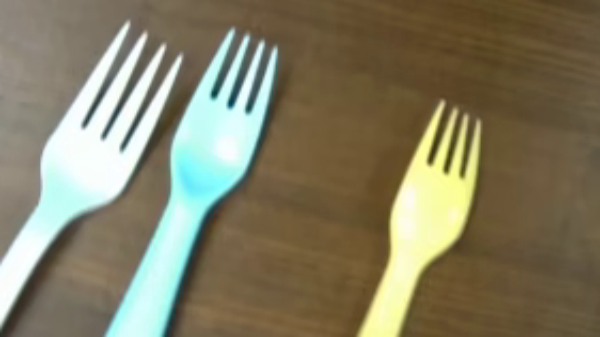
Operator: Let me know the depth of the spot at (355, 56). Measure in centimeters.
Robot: 24.3
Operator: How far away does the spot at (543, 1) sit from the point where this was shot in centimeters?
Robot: 24.7
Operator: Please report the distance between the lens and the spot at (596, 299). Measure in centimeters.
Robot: 24.6
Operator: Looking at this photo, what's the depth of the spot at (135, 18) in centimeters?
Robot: 23.8
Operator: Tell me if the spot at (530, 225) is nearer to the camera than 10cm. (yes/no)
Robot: No
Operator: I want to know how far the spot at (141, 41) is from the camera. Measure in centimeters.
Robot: 23.7
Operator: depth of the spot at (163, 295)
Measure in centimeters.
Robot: 23.2
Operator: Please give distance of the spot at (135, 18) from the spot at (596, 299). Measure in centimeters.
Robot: 19.1
